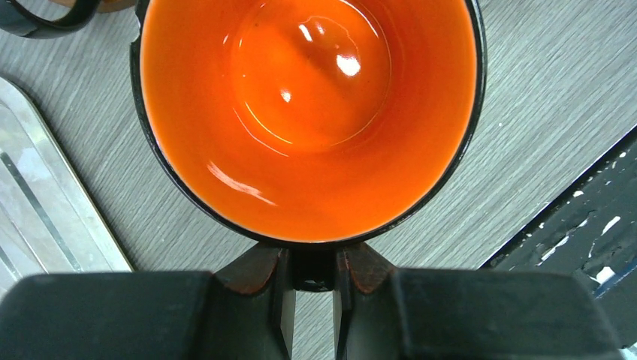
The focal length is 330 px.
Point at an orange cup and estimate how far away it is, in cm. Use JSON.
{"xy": [308, 97], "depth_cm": 15.1}
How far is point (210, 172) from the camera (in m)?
0.109
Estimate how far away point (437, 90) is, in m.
0.104
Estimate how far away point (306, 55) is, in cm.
14.6
